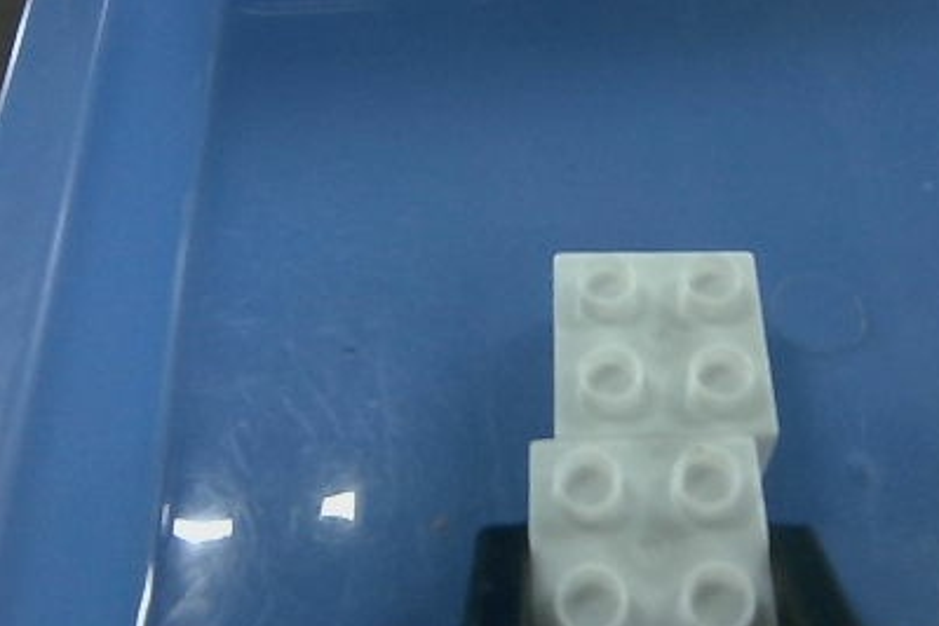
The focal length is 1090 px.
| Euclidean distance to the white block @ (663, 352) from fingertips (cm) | 3.5 |
